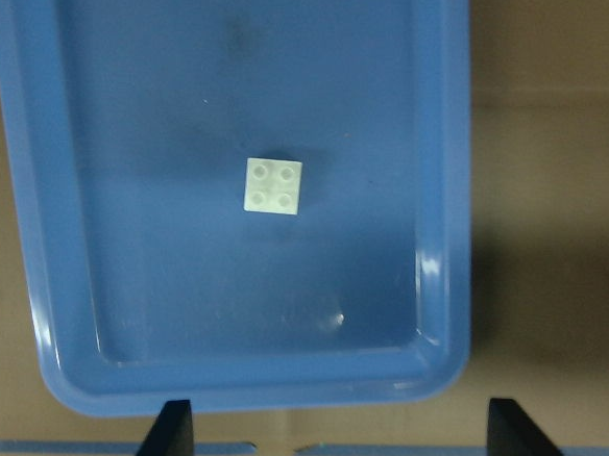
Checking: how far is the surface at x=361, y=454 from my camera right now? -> around 13.8 in
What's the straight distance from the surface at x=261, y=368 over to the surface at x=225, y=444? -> around 2.7 in
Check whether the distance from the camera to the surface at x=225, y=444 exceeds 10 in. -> yep
